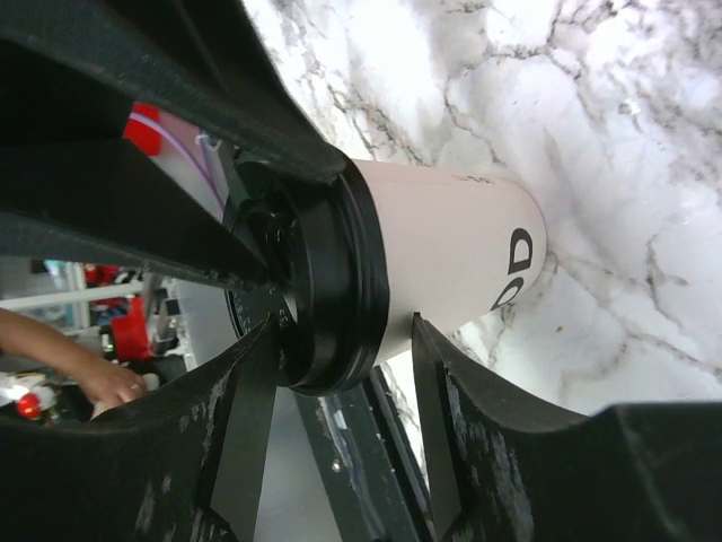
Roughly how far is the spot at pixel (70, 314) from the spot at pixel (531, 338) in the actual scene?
237.4 centimetres
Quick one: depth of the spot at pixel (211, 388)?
8.8 centimetres
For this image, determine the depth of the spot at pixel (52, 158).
13.7 centimetres
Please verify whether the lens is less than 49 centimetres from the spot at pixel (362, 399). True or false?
true
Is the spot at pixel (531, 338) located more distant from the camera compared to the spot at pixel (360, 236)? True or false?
true
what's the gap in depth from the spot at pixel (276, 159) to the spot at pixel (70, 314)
195.4 centimetres
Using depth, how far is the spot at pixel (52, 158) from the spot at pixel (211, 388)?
10.2 centimetres
